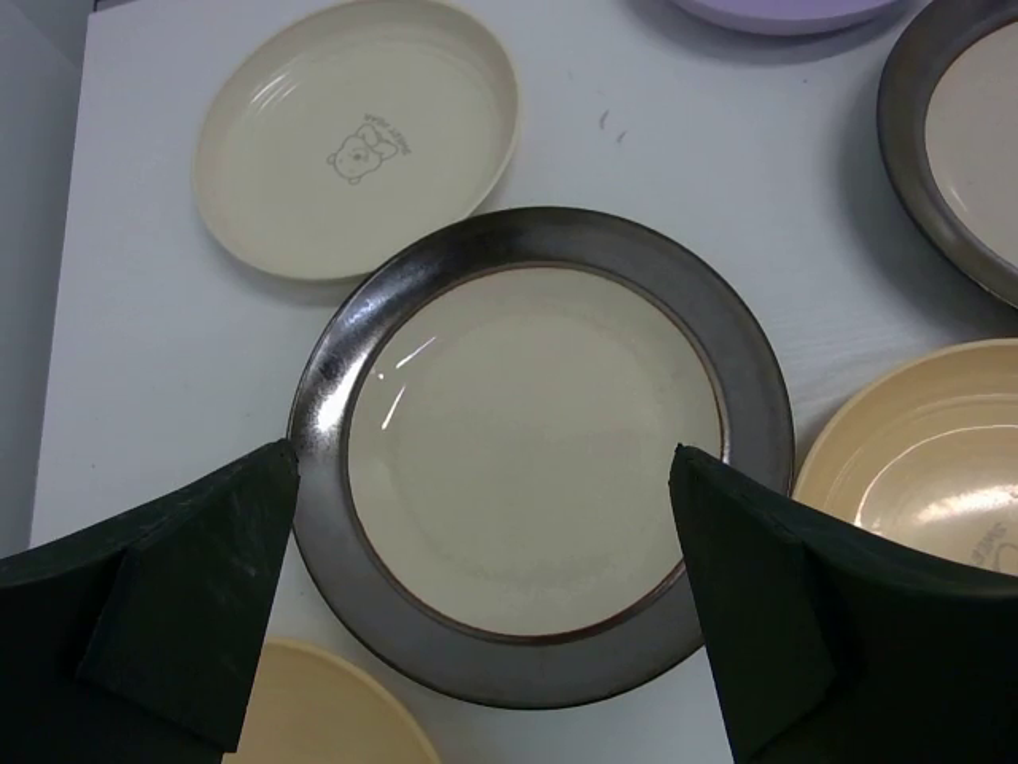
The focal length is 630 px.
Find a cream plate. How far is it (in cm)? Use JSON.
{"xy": [361, 131], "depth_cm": 37.6}
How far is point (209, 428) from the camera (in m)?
0.33
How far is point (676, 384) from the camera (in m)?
0.29
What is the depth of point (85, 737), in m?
0.07
